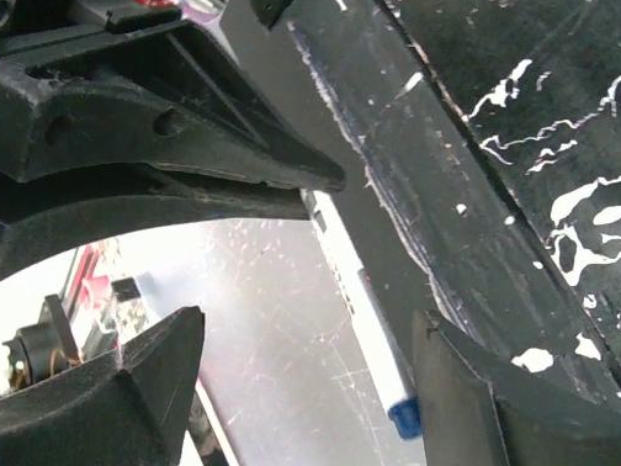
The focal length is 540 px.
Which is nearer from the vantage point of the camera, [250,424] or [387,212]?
[387,212]

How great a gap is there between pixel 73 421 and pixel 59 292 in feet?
3.020

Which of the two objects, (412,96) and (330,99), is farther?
(330,99)

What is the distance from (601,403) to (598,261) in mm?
73

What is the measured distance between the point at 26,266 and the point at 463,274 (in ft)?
0.749

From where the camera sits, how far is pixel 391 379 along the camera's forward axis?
14.4 centimetres

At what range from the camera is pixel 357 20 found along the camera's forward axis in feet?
1.079

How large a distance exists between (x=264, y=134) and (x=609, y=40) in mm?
154

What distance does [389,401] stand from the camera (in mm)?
141

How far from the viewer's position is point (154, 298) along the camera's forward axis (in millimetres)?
658

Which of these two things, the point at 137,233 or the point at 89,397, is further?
the point at 137,233

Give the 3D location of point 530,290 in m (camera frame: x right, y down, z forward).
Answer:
(0.114, 0.030, 0.271)

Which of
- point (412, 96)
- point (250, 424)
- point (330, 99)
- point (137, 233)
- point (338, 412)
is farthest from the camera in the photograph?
point (137, 233)

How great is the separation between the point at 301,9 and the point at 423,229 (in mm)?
172

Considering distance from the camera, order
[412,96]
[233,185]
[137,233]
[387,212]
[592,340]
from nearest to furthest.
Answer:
[233,185], [592,340], [412,96], [387,212], [137,233]

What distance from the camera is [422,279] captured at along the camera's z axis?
32.1cm

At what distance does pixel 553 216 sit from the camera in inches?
9.93

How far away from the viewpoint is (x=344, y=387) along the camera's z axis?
400 millimetres

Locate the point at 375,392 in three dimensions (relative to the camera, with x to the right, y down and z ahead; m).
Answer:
(0.046, 0.114, 0.375)

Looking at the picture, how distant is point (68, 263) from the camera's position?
0.849m

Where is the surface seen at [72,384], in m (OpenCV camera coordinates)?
(-0.041, 0.026, 0.092)

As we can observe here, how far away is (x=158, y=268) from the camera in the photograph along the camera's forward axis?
2.071ft
